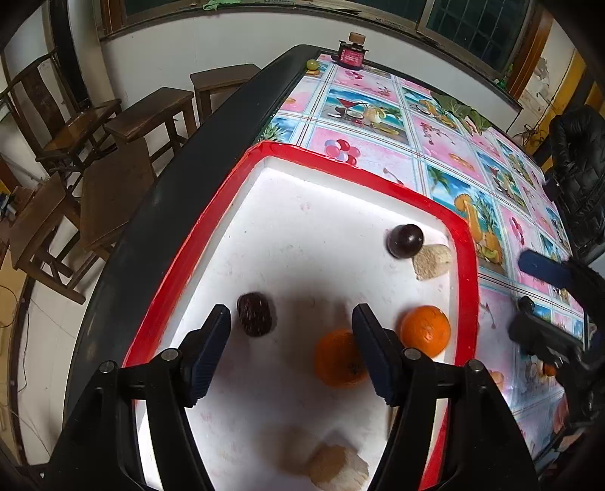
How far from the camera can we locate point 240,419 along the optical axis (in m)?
0.109

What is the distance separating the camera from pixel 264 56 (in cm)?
95.8

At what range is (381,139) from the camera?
25.4 cm

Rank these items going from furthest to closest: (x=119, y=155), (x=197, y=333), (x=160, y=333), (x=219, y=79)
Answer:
(x=219, y=79), (x=119, y=155), (x=160, y=333), (x=197, y=333)

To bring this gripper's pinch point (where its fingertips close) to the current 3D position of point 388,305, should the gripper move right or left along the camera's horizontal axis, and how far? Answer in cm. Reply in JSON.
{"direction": "right", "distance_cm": 6.9}

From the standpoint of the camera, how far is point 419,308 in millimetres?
131

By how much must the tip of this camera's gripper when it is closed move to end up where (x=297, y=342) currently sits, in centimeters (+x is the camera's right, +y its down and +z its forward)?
(0.4, 2.4, 0.5)

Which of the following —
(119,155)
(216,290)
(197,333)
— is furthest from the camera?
(119,155)

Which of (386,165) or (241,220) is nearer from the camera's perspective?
(241,220)

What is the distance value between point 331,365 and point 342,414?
4.4 cm

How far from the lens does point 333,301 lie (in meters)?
0.151

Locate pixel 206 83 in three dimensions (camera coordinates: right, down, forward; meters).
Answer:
(-0.405, -0.788, 0.859)

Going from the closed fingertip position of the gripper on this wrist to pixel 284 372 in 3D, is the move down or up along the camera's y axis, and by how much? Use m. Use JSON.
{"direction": "down", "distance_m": 0.041}

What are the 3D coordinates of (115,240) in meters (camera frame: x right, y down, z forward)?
(-0.461, -0.020, 0.486)

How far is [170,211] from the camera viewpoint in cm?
17.2

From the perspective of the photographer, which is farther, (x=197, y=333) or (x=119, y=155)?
(x=119, y=155)

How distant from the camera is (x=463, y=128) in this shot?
34.2 centimetres

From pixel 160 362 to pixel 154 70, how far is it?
1758 millimetres

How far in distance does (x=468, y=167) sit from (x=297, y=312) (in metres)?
0.338

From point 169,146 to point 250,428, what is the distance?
1.404 metres

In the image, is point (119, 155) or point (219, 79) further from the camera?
point (219, 79)

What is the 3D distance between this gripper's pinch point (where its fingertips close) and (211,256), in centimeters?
6.8

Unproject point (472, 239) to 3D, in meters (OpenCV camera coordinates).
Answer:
(0.161, -0.007, 0.161)

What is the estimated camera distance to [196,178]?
7.50 inches

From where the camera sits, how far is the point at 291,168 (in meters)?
0.196

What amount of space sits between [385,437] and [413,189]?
0.757ft

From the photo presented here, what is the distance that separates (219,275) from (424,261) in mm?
149
